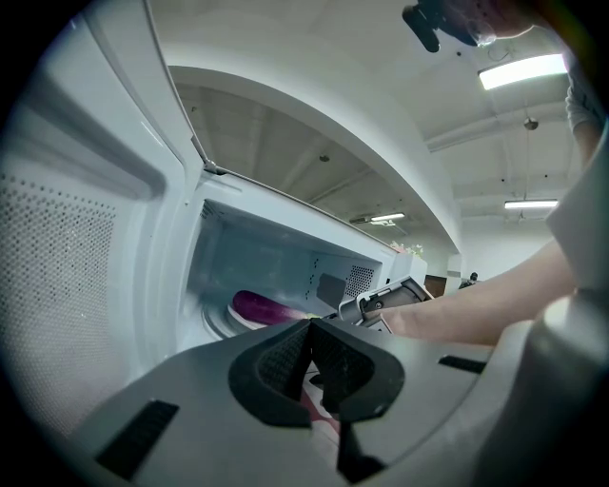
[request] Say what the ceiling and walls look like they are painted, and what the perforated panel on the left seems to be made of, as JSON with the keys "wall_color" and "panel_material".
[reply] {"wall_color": "white", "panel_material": "plastic or metal"}
[request] What's the range from the camera to the surface at (297, 175)? Report lengths in feet. Round it.
[reply] ~13 ft
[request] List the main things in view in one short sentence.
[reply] There is an open microwave, a purple eggplant, a person's arm, a gripper with black jaws and some ceiling lights.
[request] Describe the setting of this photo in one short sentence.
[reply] It is an indoor room with white walls and bright ceiling lights.
